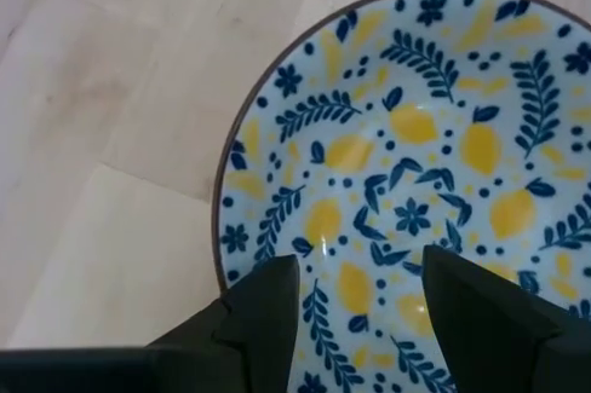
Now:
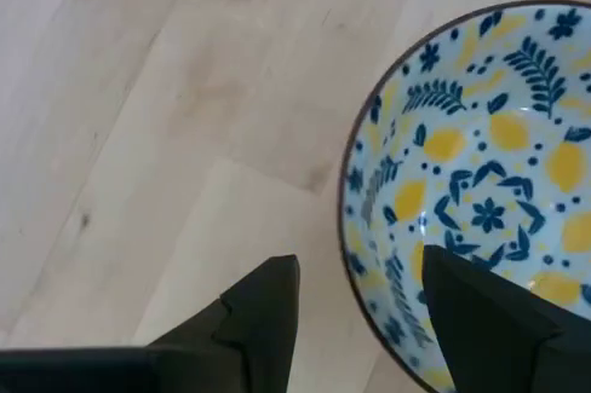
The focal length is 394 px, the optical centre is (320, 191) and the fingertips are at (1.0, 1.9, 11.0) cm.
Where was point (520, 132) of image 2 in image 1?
[425, 122]
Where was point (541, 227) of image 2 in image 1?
[469, 217]
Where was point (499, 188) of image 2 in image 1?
[418, 185]
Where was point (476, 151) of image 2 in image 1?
[385, 152]
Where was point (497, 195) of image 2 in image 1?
[417, 193]
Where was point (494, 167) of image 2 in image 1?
[408, 164]
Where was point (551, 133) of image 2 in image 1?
[458, 117]
